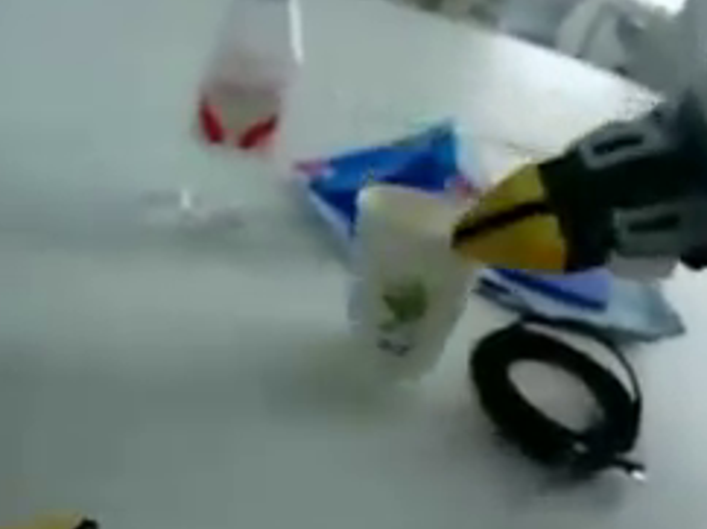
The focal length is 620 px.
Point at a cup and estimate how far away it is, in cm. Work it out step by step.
Position in the image: (401, 279)
Opposite edges: (356, 279), (475, 284)
Size in the image = sqrt((475 - 356)**2 + (284 - 279)**2) = 119 px
Real size ~ 5.7 cm
Depth = focal length * real size / size in the image = 620 * 5.7 / 119 = 29.7 cm
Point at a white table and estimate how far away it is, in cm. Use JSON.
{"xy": [124, 510], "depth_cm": 21.8}
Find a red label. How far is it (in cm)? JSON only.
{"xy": [261, 130], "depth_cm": 33.8}
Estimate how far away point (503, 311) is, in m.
0.420
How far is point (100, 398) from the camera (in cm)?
25.6
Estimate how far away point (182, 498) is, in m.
0.233
